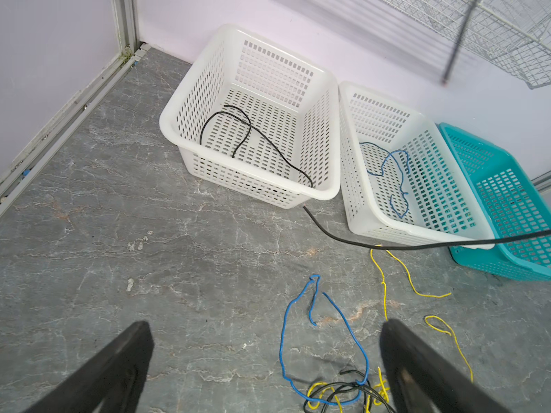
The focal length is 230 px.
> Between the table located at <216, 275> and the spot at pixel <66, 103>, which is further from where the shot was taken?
the spot at pixel <66, 103>
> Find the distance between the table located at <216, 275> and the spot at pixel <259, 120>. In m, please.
Just about 0.332 m.
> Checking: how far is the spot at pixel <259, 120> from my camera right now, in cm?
The spot at pixel <259, 120> sits about 51.2 cm away.
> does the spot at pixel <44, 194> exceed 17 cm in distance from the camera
Yes.
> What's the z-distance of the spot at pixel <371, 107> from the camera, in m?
Somewhere near 0.572 m.
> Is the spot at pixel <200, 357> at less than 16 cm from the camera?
No.
